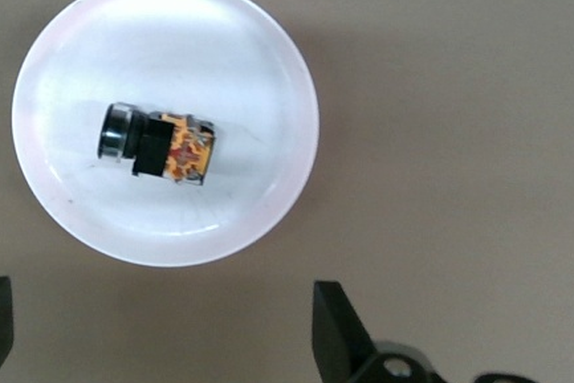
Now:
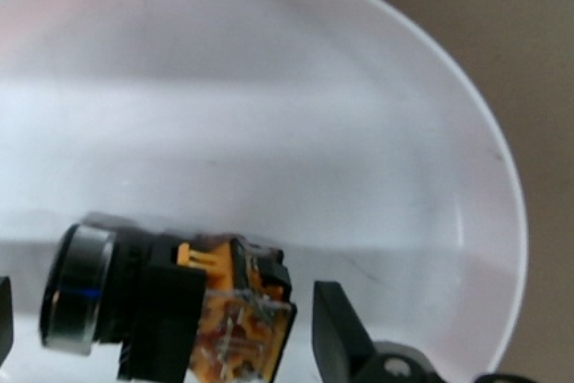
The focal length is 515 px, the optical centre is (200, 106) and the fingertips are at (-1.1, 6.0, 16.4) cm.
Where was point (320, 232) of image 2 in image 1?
[231, 117]
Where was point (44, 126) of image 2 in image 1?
[98, 57]
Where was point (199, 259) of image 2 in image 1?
[172, 119]
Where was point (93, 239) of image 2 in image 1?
[122, 110]
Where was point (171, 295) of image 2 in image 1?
[157, 129]
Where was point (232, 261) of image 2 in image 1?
[187, 121]
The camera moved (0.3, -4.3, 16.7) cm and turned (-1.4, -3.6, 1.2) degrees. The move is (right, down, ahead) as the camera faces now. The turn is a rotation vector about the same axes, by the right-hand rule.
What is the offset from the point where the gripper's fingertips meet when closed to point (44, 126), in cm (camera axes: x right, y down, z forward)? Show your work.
Same point in image 1: (98, 57)
Lens distortion: small
Corrected for the turn = (98, 57) rotated by (1.4, 3.6, -1.2) degrees = (130, 47)
Parallax in x = 130 - 44 = 86 px
Pixels from centre = 130 - 200 = -70 px
Depth = (focal length · move right - pixels from centre · move ahead) / parallax = (515 · 0.3 - (-70) · 16.7) / 86 = (154.5 - (-1169)) / 86 = 1323.5 / 86 = 15.4 cm
Right of the camera = (x - centre x) · depth / focal length = (44 - 200) · 15.4 / 515 = -4.7 cm
Down from the camera = (y - centre y) · depth / focal length = (126 - 106) · 15.4 / 515 = 0.6 cm
From the fingertips = (right, down, depth) - fingertips = (-4.7, 0.6, 15.4) - (-1.1, 6.0, 16.4) = (-3.6, -5.4, -1.0) cm
Between the fingers? no
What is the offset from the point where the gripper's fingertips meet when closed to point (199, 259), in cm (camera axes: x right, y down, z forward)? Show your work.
Same point in image 1: (172, 119)
Lens distortion: small
Corrected for the turn = (172, 119) rotated by (1.4, 3.6, -1.2) degrees = (205, 107)
Parallax in y = 107 - 259 = -152 px
Pixels from centre = 107 - 106 = 1 px
Depth = (focal length · move down - pixels from centre · move ahead) / parallax = (515 · (-4.3) - 1 · 16.7) / (-152) = (-2214.5 - 16.7) / (-152) = -2231.2 / (-152) = 14.7 cm
Right of the camera = (x - centre x) · depth / focal length = (199 - 200) · 14.7 / 515 = 0.0 cm
Down from the camera = (y - centre y) · depth / focal length = (259 - 106) · 14.7 / 515 = 4.4 cm
From the fingertips = (right, down, depth) - fingertips = (0.0, 4.4, 14.7) - (-1.1, 6.0, 16.4) = (1.1, -1.6, -1.7) cm
Between the fingers? maybe
